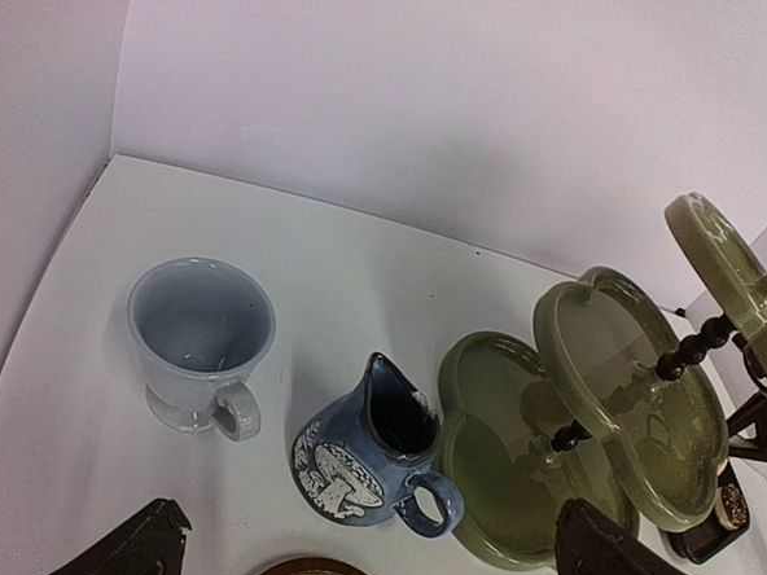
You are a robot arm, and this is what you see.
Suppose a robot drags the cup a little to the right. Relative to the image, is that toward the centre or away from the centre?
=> toward the centre
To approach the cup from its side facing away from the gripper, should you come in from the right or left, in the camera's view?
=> left
